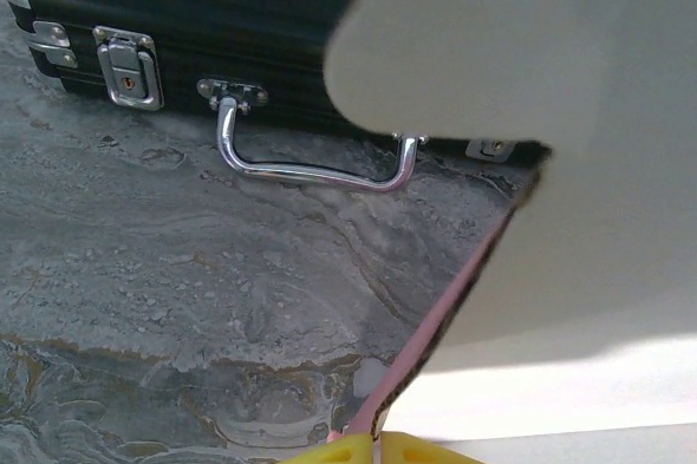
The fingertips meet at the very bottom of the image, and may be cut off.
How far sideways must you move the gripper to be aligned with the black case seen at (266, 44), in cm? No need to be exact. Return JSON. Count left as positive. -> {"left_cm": 5}
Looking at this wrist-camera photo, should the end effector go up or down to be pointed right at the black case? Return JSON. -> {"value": "up"}
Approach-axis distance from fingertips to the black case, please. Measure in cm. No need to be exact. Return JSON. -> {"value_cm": 18}
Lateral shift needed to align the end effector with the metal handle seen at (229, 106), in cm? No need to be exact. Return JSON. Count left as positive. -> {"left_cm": 7}
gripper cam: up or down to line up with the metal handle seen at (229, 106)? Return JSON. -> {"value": "up"}
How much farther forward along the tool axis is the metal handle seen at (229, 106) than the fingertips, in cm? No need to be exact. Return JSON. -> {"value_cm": 18}
